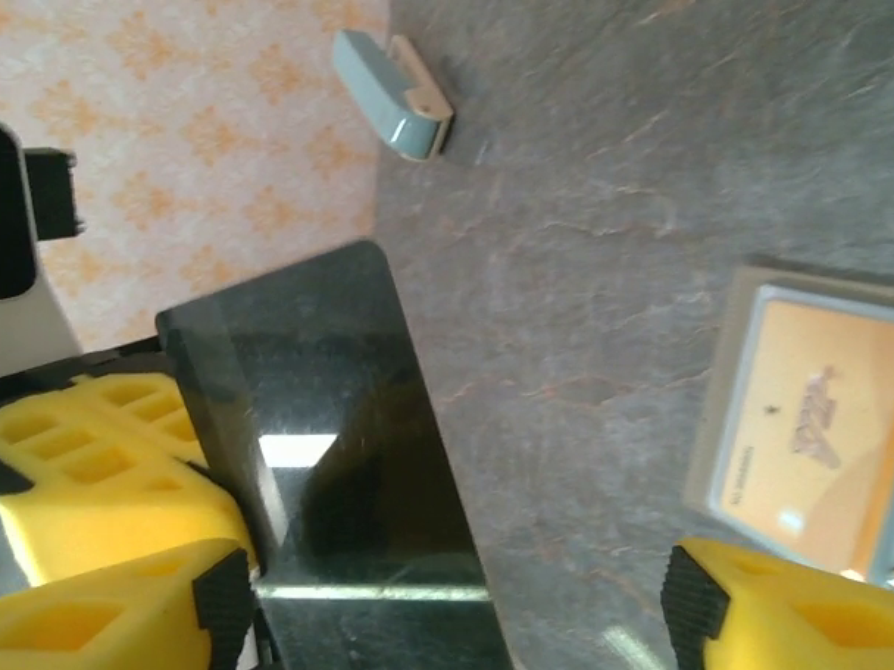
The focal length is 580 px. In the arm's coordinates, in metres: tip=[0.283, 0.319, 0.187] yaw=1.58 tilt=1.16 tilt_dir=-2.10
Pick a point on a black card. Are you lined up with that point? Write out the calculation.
Black card: at (333, 442)
Where the gripper would land if lowered straight down: (456, 563)
Gap right in the image ≈ -0.002 m
Gap up in the image ≈ 0.021 m
Image right, in the arm's axes = (cos(yaw), sin(yaw)) = (cos(1.58), sin(1.58)) = (-0.009, 1.000)
Image up, in the arm's axes = (-sin(yaw), cos(yaw)) = (-1.000, -0.009)
Move = gap right × image right + gap up × image up = -0.002 × (-0.009, 1.000) + 0.021 × (-1.000, -0.009) = (-0.021, -0.002) m
New position = tip + move = (0.283, 0.319) + (-0.021, -0.002) = (0.262, 0.317) m
Distance to move = √((-0.021)² + (-0.002)²) = 0.021 m
Lined up (within 0.02 m)? 0.021 ≥ 0.02, so no
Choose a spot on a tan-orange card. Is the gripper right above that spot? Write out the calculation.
Tan-orange card: at (809, 419)
Where the gripper would land if lowered straight down: (456, 563)
Gap right in the image ≈ -0.038 m, ignoring height (the point only appears right of the landing spot because of the viewpoint)
Gap up in the image ≈ 0.014 m
Image right, in the arm's axes = (cos(yaw), sin(yaw)) = (cos(1.58), sin(1.58)) = (-0.009, 1.000)
Image up, in the arm's axes = (-sin(yaw), cos(yaw)) = (-1.000, -0.009)
Move = gap right × image right + gap up × image up = -0.038 × (-0.009, 1.000) + 0.014 × (-1.000, -0.009) = (-0.014, -0.038) m
New position = tip + move = (0.283, 0.319) + (-0.014, -0.038) = (0.269, 0.281) m
Distance to move = √((-0.014)² + (-0.038)²) = 0.040 m
Lined up (within 0.02 m)? 0.040 ≥ 0.02, so no
